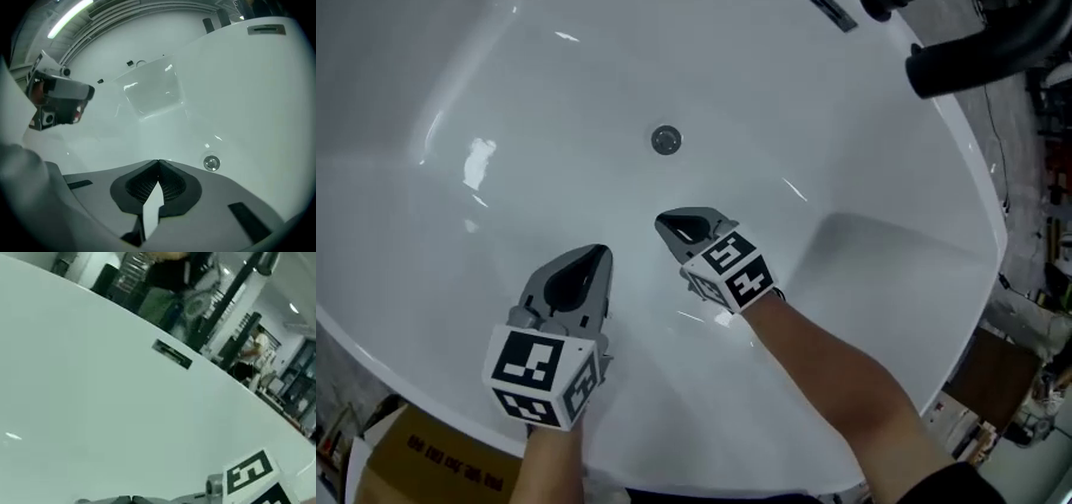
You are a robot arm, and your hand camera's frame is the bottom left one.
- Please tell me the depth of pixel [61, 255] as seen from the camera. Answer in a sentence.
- I'd say 2988mm.
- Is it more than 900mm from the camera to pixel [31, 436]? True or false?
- False
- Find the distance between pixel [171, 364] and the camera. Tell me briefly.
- Roughly 473mm from the viewpoint.
